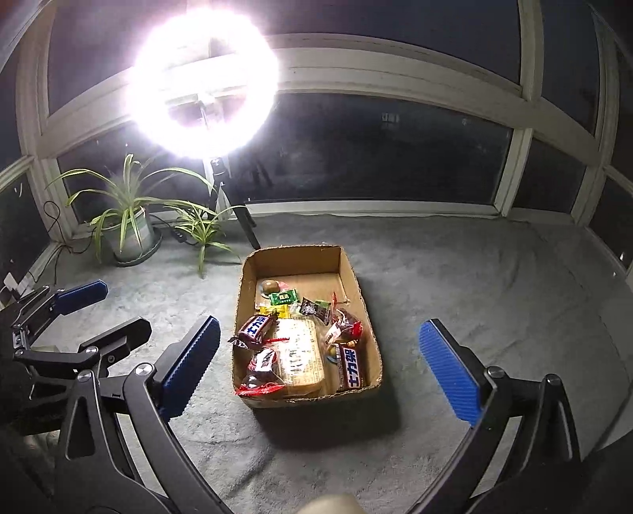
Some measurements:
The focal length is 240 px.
Does the tripod fall at a range of less than 0.2 meters from the camera? Return a boolean. If it isn't there, say 'null'. -> false
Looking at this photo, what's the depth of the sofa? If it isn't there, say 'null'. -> null
Give the depth of the green packet relative to the camera. If it isn't there, say 'null'. -> 0.396 meters
From this vantage point, how far off is the brown chocolate bar at (256, 326)? If it isn't there, say 'null'. -> 0.289 meters
